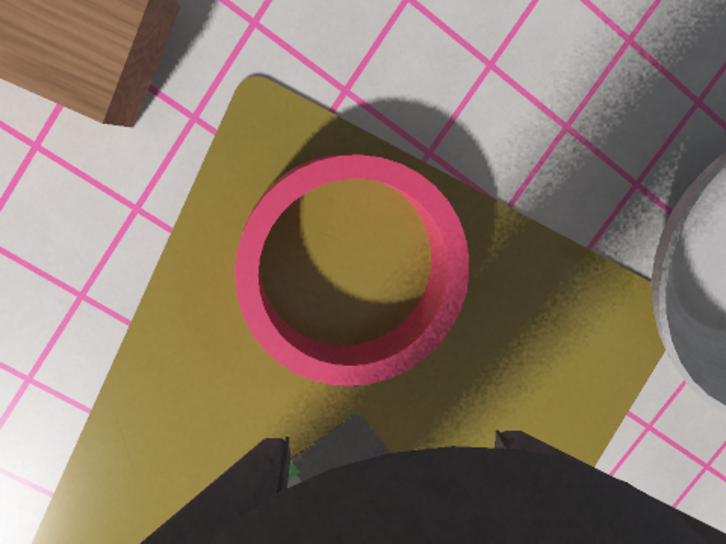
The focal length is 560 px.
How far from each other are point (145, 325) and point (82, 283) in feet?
0.10

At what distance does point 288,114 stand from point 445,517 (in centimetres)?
20.5

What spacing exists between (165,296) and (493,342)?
15.0cm

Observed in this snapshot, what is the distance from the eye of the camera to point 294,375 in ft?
0.82

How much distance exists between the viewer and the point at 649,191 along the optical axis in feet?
0.86

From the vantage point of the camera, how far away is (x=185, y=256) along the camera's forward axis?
0.759 ft

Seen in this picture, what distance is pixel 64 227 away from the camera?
0.22m

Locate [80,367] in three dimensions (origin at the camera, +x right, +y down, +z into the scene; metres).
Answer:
(-0.122, 0.042, 0.236)

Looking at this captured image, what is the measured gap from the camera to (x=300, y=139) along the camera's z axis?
229mm

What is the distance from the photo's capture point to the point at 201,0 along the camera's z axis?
21.3 cm

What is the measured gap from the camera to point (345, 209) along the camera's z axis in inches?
9.38

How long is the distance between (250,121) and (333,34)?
0.05 meters

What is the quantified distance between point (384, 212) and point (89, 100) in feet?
0.40

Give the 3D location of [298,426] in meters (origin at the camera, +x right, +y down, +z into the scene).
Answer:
(-0.030, 0.072, 0.257)

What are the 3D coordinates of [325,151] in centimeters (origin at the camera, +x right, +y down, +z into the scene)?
(-1.6, -5.0, 23.2)

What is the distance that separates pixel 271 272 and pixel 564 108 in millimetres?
146

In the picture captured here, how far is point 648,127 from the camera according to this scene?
0.834 ft

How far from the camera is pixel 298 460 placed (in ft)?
0.85
